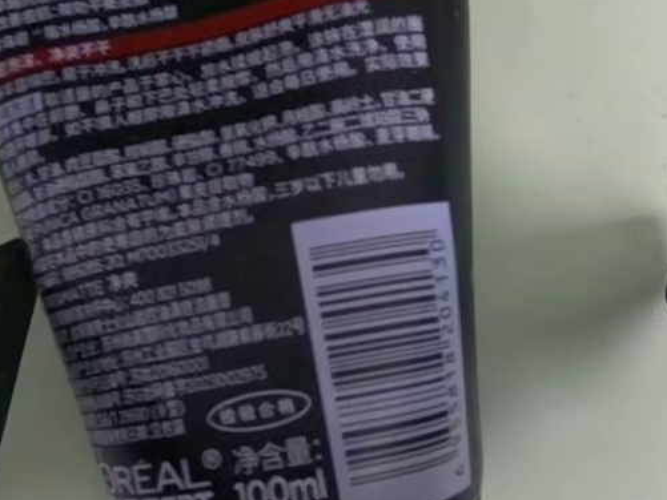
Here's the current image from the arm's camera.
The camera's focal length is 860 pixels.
point (x=101, y=15) camera range (cm): 11.2
point (x=397, y=197) to point (x=32, y=407) straight line (cm): 7.8
camera range to point (x=397, y=197) (cm): 10.5
point (x=32, y=407) distance from lens (cm): 14.3
camera depth of point (x=364, y=21) (cm): 10.8
point (x=87, y=353) depth from viewpoint (cm): 10.7
point (x=593, y=153) camera range (cm): 13.2
